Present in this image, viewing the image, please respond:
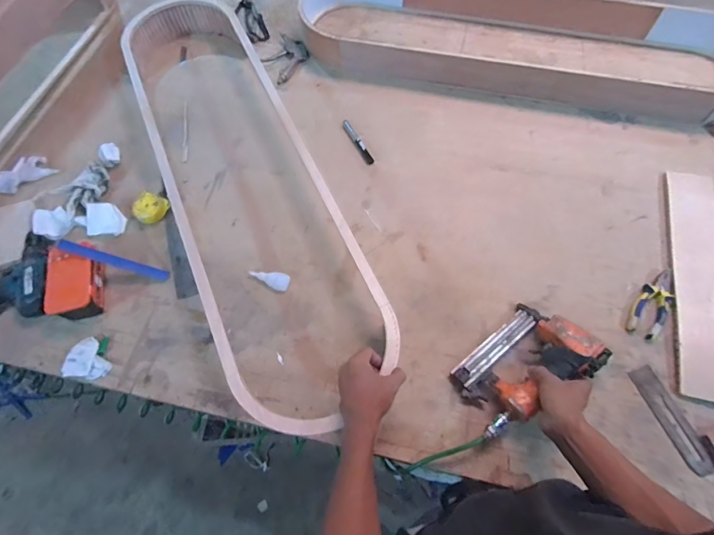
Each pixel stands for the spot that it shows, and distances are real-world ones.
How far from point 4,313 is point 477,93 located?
1.187 meters

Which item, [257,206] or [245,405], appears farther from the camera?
[257,206]

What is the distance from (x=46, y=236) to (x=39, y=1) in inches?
24.39

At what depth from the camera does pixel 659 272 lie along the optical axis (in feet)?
2.634

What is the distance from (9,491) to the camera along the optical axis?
1406 millimetres

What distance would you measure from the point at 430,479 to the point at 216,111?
0.980 metres

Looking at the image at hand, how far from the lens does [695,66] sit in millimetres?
1096

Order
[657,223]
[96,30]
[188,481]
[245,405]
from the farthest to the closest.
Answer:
[188,481] → [96,30] → [657,223] → [245,405]

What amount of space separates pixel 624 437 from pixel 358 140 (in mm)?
793

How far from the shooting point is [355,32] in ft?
3.684

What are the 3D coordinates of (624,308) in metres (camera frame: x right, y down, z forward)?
(0.513, 0.078, 0.794)

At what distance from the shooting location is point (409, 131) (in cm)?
105.5

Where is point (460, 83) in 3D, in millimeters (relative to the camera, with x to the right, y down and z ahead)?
(274, -488, 1095)

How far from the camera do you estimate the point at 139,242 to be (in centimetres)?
89.7

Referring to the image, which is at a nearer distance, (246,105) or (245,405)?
(245,405)

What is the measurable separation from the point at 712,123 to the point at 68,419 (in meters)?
2.100

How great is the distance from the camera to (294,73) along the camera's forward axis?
110.2cm

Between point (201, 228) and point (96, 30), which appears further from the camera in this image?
point (96, 30)

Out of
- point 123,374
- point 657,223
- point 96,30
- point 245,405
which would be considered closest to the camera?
point 245,405

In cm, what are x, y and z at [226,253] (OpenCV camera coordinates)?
(-27.7, -3.1, 87.8)

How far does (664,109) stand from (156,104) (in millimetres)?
1253

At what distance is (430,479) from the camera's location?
671 millimetres

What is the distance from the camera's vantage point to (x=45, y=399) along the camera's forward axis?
1480mm
